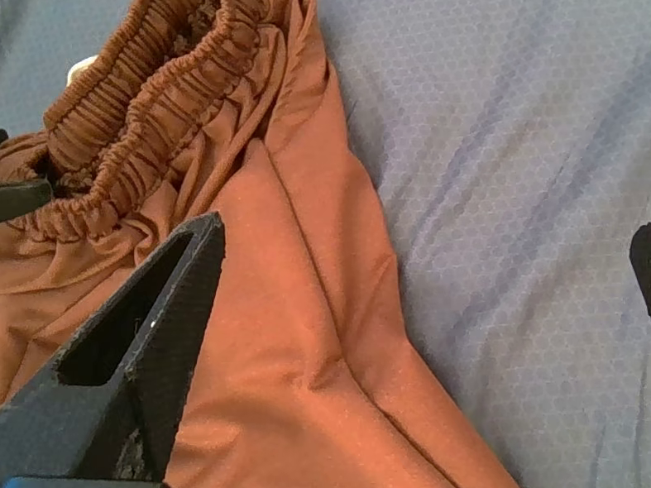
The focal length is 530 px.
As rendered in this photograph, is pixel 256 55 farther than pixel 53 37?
No

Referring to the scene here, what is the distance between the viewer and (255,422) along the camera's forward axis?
283mm

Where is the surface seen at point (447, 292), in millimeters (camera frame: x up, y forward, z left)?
(-25, 274, -64)

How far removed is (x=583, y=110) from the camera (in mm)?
273

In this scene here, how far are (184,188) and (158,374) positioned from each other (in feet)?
0.793

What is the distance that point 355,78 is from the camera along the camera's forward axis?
0.329 metres

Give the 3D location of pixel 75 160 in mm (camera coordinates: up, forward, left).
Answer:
(46, 309, 137)

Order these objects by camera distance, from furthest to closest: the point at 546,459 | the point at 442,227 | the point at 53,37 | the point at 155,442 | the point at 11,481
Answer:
the point at 53,37, the point at 442,227, the point at 546,459, the point at 155,442, the point at 11,481

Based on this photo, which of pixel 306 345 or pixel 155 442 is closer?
pixel 155 442

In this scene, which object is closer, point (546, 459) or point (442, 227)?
point (546, 459)

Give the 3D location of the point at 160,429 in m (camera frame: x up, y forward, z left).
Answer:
(-0.029, 0.086, 0.026)

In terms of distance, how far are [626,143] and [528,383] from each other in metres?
0.133

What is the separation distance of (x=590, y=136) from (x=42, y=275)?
0.308 metres

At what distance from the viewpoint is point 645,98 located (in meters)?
0.261

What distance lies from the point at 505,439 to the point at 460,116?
0.176 metres

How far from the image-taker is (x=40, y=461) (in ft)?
0.212

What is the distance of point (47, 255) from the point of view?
1.043ft

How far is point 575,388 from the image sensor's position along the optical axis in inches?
9.47

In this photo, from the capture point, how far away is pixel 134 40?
0.305 m

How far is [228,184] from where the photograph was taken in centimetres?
30.8

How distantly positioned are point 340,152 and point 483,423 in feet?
0.527

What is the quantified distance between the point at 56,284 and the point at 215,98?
0.447 ft

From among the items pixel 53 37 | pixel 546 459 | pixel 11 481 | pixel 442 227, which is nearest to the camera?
pixel 11 481
